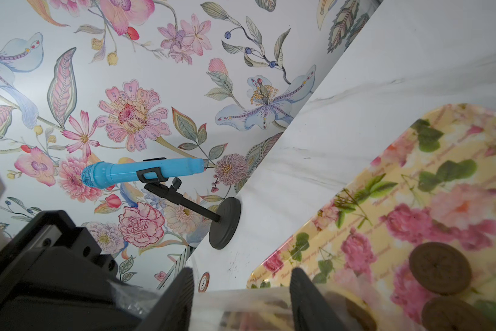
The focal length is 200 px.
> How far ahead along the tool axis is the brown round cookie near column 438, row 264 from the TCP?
3.1cm
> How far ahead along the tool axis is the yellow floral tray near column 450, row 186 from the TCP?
6.7cm
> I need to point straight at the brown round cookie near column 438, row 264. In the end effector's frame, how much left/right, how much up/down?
12.8cm right / 2.5cm down
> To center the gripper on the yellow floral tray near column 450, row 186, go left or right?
right
